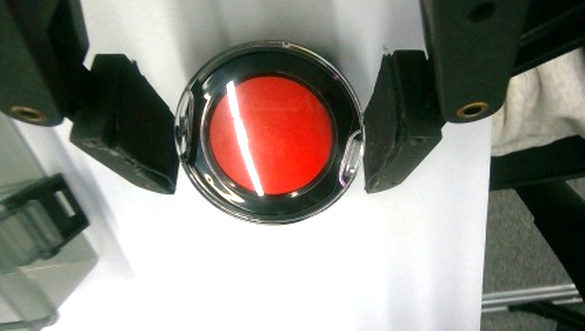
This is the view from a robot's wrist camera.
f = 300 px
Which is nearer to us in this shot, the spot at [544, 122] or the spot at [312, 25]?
The spot at [312, 25].
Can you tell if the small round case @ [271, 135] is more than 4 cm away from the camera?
Yep.
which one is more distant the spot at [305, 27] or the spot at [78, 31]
The spot at [305, 27].
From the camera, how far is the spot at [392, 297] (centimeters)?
Approximately 15.5 cm.
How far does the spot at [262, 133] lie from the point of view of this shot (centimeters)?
Approximately 8.7 cm.
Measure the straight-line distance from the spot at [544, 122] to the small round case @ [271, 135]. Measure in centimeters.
Approximately 26.3 cm.
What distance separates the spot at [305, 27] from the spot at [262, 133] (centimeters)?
Approximately 4.3 cm.
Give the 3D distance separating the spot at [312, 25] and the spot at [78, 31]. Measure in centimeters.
Approximately 6.8 cm.
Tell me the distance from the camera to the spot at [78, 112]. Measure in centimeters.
Approximately 7.0 cm.
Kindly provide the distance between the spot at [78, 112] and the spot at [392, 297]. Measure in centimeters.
Approximately 15.6 cm.
